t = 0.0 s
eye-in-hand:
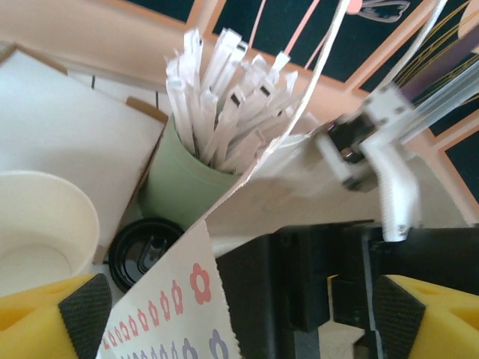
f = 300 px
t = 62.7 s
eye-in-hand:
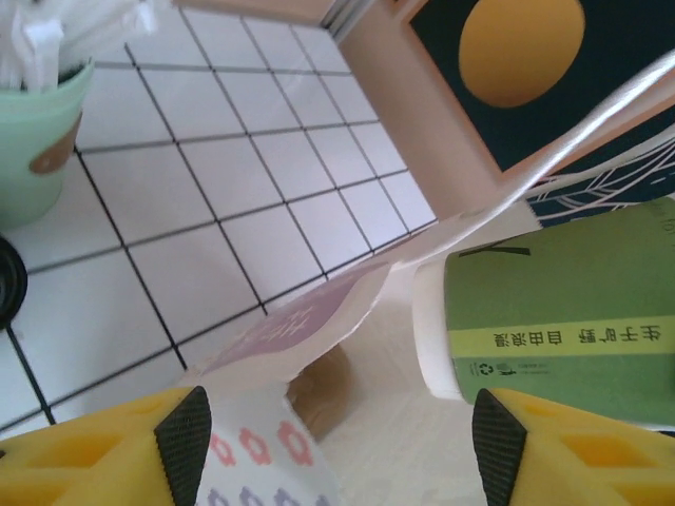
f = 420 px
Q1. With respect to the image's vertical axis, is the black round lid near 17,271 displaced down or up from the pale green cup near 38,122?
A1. down

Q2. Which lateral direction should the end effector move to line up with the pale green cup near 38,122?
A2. left

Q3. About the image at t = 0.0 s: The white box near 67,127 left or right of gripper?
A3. left

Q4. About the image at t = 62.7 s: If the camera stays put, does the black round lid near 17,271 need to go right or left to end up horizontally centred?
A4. right

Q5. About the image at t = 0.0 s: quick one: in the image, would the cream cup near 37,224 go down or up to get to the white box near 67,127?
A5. up

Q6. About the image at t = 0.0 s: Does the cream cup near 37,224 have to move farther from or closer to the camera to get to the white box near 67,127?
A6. farther

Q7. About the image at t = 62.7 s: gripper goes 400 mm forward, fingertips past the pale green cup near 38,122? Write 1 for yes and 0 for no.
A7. 1

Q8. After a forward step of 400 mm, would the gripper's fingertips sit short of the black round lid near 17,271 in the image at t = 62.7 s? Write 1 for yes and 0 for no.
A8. 0

